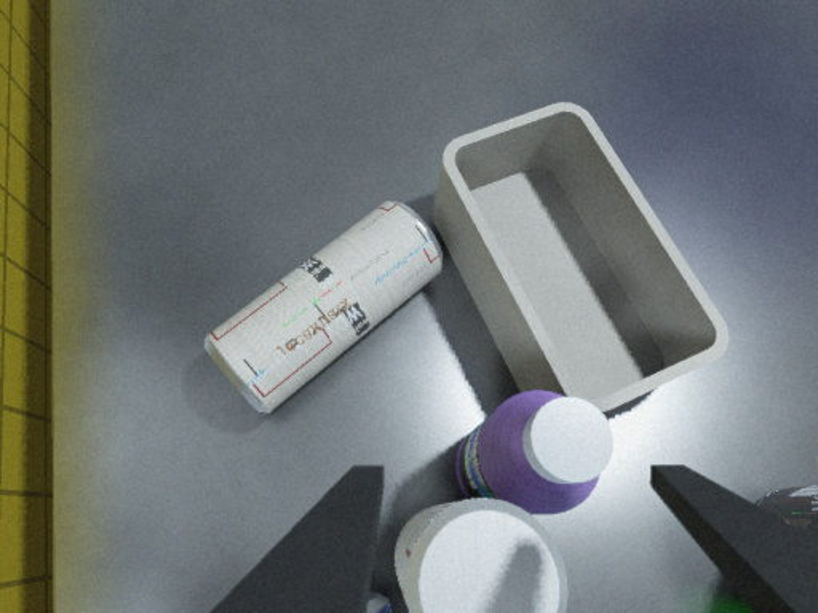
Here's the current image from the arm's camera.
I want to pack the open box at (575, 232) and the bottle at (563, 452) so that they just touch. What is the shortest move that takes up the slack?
About 0.9 centimetres

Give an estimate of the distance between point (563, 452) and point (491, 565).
About 4.7 centimetres

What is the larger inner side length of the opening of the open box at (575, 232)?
About 15.6 centimetres

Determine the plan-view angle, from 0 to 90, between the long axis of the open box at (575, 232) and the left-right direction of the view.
About 66°

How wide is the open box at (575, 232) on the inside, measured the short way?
About 8.2 centimetres

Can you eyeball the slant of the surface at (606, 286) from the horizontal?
About 0°

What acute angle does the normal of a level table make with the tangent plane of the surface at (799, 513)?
About 0°

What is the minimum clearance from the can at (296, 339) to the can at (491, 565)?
About 9.0 centimetres

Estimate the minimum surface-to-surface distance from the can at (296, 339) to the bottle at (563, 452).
About 7.9 centimetres

